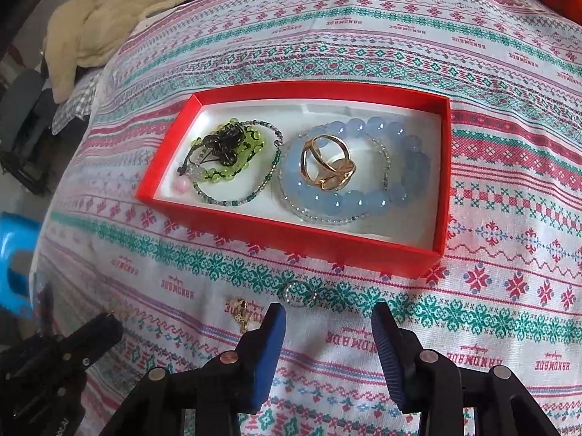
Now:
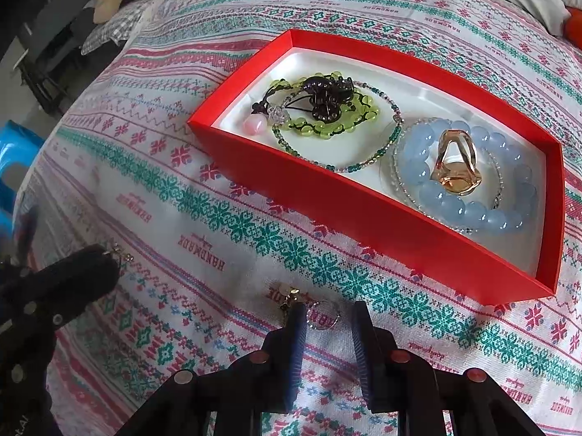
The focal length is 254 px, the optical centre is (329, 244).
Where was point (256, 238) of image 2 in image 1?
[208, 268]
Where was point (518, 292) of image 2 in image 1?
[415, 261]
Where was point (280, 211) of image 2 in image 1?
[223, 243]
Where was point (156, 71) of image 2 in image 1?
[116, 148]
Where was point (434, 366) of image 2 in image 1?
[371, 344]
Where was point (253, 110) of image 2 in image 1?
[179, 173]
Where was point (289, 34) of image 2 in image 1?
[195, 96]
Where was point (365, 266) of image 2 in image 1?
[291, 270]
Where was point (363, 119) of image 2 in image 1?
[253, 153]
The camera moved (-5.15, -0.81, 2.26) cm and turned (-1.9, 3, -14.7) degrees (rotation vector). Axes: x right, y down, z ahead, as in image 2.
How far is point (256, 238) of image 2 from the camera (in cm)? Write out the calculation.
Match in image 1: (208, 268)
Lens distortion: too large to triangulate
Depth by eye ≈ 13.2 cm
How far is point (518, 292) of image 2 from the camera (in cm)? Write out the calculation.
Match in image 1: (415, 261)
Lens distortion: too large to triangulate
Depth by eye ≈ 8.4 cm
